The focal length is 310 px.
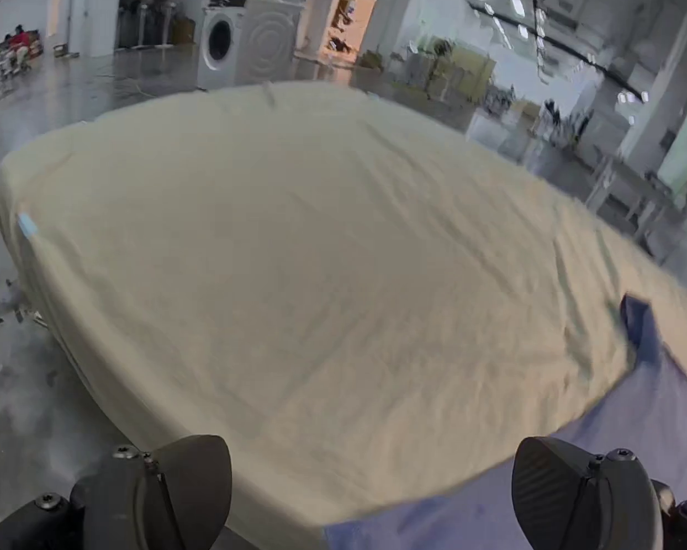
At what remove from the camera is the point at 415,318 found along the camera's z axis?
0.28 metres

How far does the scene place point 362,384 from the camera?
0.729 feet

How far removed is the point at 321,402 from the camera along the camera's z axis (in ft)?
0.67

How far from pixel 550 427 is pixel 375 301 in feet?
0.67

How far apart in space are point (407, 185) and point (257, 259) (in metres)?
0.31

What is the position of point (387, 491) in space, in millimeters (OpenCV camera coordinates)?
(25, 137, 166)

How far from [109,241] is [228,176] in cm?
18.0

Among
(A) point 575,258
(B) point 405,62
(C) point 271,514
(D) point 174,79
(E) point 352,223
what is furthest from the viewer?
(B) point 405,62

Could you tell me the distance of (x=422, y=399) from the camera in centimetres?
22.3

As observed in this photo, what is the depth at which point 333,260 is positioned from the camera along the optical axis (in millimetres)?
316

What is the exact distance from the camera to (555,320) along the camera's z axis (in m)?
0.34

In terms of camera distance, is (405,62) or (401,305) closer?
(401,305)

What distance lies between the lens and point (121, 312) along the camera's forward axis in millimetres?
211

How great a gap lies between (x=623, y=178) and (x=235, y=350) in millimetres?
3584

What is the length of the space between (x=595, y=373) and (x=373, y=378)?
291mm

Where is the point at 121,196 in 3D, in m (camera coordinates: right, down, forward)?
(-0.270, -0.097, 0.318)

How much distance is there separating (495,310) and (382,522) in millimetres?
252

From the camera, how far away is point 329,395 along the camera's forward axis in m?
0.21

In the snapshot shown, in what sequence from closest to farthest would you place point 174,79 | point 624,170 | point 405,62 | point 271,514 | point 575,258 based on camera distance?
point 271,514 < point 575,258 < point 624,170 < point 174,79 < point 405,62

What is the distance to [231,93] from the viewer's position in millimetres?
734

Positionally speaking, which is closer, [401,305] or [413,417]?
[413,417]

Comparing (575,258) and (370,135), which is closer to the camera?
(575,258)

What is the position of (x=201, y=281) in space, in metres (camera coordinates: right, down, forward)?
(-0.123, 0.005, 0.256)
